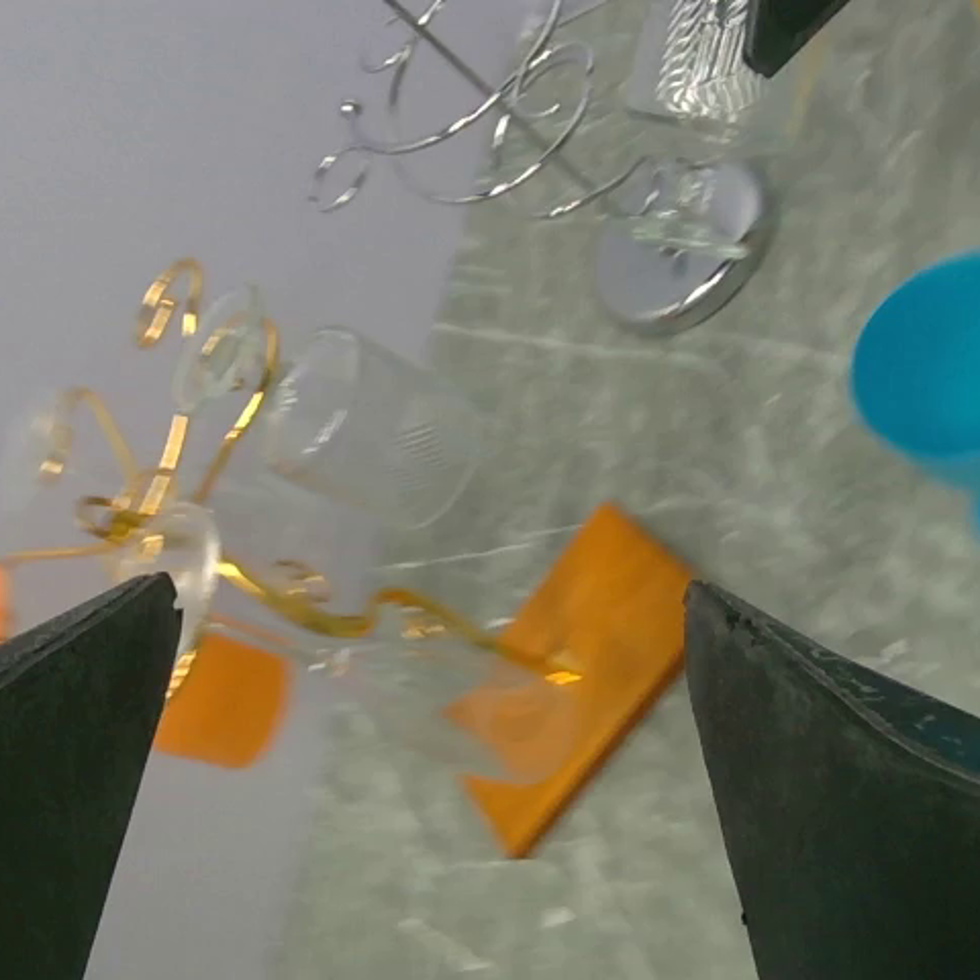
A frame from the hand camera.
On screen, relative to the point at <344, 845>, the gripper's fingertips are higher.
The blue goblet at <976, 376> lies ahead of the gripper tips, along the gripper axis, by 20.3 cm.
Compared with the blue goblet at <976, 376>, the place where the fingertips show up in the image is lower.
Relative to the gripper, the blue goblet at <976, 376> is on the right.
